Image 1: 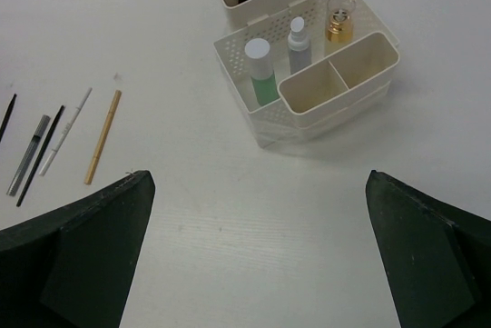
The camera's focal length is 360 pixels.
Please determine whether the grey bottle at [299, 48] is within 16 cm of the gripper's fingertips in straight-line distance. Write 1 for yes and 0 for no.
0

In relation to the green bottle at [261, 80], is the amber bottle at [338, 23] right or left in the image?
right

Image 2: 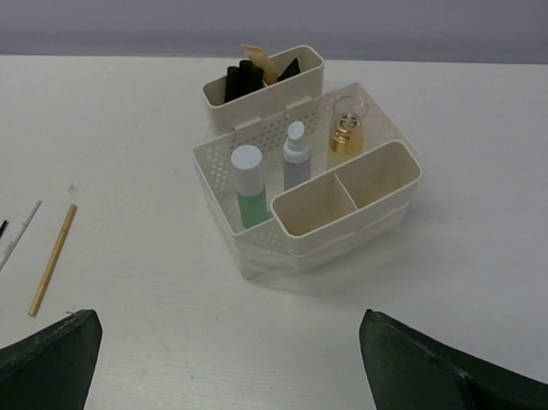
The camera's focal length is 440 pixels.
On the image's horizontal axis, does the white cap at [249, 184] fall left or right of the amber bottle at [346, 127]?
left

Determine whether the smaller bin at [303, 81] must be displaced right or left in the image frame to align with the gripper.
left

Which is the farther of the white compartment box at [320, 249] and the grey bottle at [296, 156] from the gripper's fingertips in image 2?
grey bottle

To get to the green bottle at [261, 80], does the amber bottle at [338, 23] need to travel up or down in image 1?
down

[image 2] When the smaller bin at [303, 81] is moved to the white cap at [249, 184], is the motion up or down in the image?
down

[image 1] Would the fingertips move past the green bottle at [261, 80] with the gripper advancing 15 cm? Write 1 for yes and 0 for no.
0

